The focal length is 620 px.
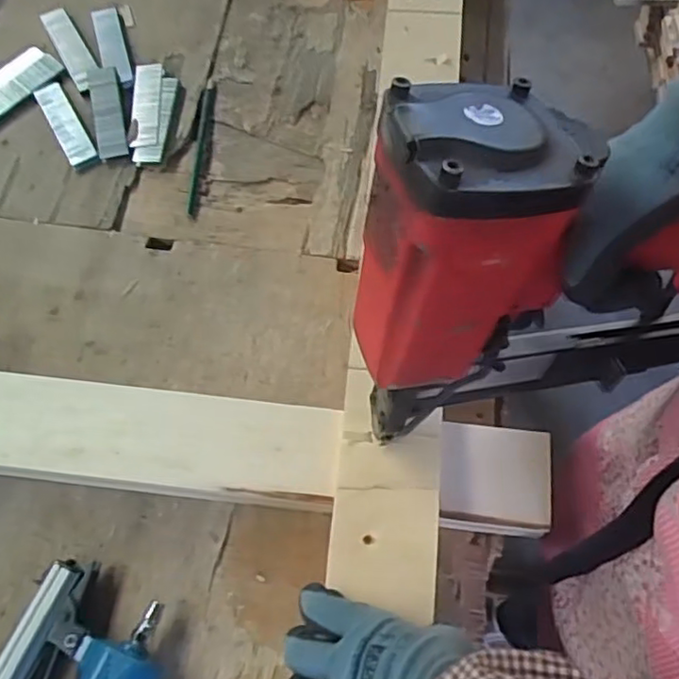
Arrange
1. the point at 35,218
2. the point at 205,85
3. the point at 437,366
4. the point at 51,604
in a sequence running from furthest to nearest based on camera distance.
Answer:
the point at 205,85
the point at 35,218
the point at 51,604
the point at 437,366

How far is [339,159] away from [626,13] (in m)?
1.262

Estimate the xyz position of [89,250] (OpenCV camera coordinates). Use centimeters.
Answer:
(-22.9, -8.2, 57.0)

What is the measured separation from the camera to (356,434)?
0.441 metres

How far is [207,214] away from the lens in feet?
1.937

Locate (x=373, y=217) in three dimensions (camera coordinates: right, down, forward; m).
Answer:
(0.016, -0.057, 0.289)

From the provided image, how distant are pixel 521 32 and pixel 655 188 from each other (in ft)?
4.583

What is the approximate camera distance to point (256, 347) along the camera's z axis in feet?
1.758

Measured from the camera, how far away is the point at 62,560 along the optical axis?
471mm

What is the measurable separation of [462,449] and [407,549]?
0.088m

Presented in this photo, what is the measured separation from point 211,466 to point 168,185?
295mm

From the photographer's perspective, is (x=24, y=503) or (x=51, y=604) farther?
(x=24, y=503)

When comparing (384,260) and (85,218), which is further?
(85,218)

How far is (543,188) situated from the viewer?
238mm

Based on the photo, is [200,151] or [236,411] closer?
[236,411]

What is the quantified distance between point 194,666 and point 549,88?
148.2cm

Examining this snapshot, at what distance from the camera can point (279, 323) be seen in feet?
1.780

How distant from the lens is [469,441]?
46.1cm

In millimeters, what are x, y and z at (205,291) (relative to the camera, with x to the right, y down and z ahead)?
(-120, -42, 555)

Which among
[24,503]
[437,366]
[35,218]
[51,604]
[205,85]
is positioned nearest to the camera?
[437,366]

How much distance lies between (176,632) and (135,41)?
1.907ft

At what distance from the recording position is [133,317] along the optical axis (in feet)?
1.790

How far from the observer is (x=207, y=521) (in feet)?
1.581
